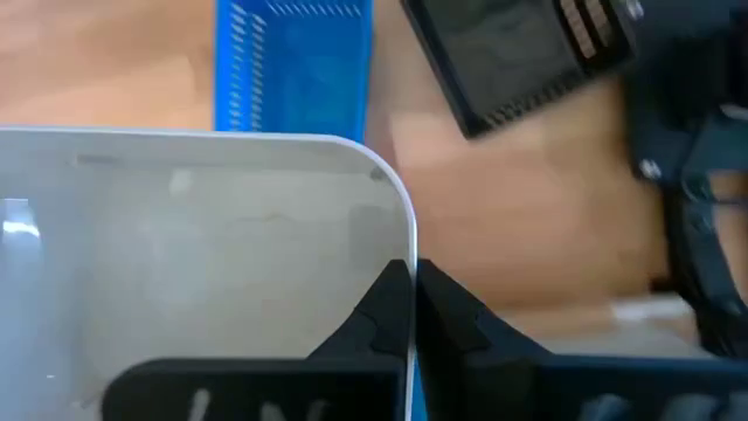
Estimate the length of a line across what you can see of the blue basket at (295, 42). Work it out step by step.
Real size ≈ 11.3 cm
Edge pixels: (217, 67), (369, 71)
Size in the image = √((369 − 217)² + (71 − 67)²) = 152 px
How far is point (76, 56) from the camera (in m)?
0.36
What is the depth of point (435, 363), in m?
0.07
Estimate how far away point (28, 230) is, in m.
0.16
